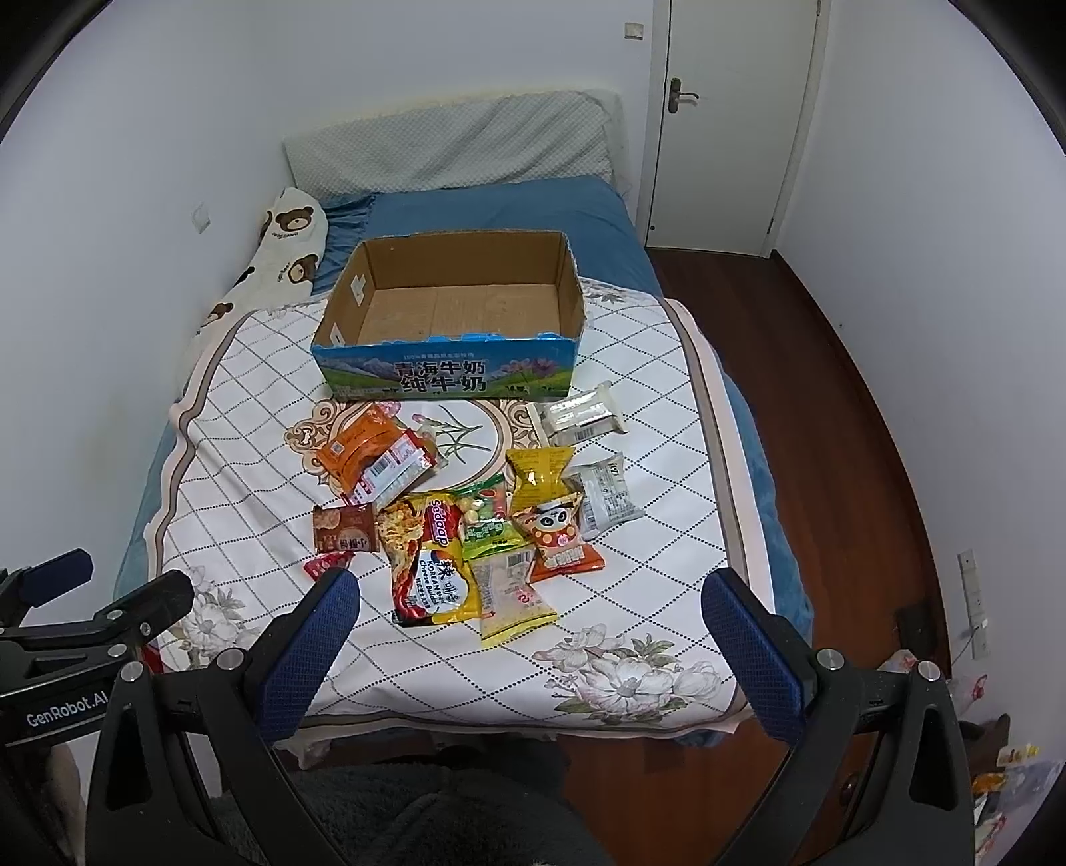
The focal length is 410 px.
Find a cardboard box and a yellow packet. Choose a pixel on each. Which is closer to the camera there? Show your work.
Cardboard box: at (442, 314), depth ≈ 62.3 cm
Yellow packet: at (538, 467), depth ≈ 51.5 cm
Compare the depths: 51.5 < 62.3
Answer: yellow packet
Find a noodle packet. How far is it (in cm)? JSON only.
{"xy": [512, 609], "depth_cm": 42.2}
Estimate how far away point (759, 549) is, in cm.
45.7
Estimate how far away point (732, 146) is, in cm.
143.4
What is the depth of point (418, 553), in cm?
46.8
